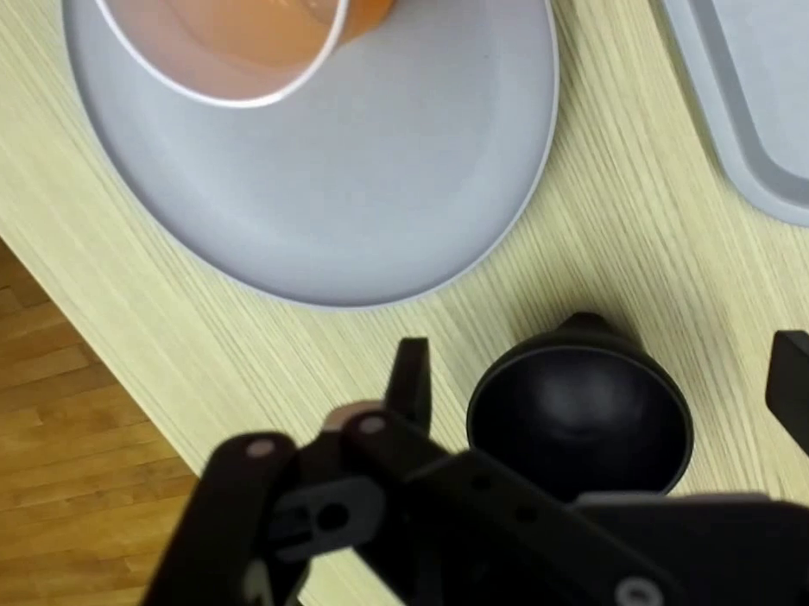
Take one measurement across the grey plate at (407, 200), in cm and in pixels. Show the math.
True span ≈ 25.9 cm
Opposite edges: (102, 145), (551, 145)
Span in pixels = 551 - 102 = 449 px
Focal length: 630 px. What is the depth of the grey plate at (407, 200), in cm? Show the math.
Distance = focal length * true span / span in pixels = 630 * 25.9 / 449 = 36.3 cm
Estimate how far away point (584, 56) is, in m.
0.31
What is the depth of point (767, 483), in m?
0.40
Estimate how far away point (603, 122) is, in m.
0.32
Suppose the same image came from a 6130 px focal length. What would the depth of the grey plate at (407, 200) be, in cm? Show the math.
Distance = focal length * true span / span in pixels = 6130 * 25.9 / 449 = 353.6 cm
